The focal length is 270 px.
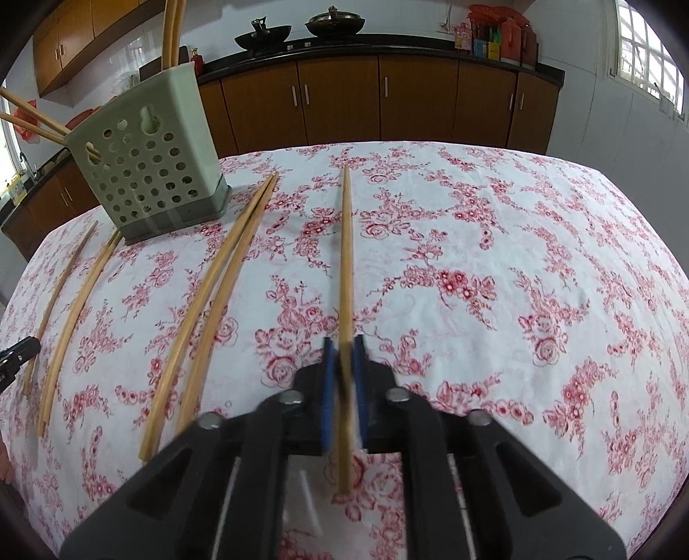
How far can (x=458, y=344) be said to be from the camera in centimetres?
12.8

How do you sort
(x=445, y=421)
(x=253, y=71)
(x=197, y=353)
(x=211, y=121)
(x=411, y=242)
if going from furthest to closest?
(x=211, y=121)
(x=253, y=71)
(x=411, y=242)
(x=197, y=353)
(x=445, y=421)

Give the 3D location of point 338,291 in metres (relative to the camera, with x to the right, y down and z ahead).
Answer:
(-0.003, 0.006, 0.156)

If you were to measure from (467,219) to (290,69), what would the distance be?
1225mm

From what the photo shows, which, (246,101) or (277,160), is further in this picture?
(246,101)

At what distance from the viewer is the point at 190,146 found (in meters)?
0.162

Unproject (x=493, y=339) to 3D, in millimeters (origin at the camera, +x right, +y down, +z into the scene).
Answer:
(83, 32, 127)

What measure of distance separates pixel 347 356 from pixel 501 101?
1.624 m

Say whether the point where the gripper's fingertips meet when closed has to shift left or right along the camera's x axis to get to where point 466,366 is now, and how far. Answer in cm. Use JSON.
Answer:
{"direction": "right", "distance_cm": 6.2}

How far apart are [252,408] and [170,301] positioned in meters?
0.102

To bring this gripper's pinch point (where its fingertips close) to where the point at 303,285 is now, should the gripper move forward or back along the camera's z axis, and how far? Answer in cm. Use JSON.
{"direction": "forward", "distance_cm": 3.2}

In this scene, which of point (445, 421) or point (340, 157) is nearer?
point (445, 421)

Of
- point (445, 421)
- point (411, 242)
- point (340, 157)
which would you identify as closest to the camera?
point (445, 421)

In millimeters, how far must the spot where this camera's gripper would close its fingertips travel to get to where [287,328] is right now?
36

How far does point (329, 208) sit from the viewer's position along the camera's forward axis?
0.213 metres

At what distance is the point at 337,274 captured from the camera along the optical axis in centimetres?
16.5

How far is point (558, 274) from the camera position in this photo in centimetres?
15.1

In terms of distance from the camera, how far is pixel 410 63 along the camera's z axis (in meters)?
0.915

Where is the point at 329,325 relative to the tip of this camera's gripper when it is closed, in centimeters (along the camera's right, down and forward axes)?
(-0.9, -1.3, 1.3)

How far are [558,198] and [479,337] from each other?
0.782ft

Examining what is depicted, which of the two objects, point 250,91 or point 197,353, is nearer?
point 197,353

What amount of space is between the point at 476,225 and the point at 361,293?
115 millimetres

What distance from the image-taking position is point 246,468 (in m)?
0.049

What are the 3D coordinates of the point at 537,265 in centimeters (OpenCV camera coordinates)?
(14.5, -1.2, 15.9)

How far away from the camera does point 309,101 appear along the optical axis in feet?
3.469

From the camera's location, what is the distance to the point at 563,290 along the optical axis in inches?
5.57

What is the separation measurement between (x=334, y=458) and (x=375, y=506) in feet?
0.096
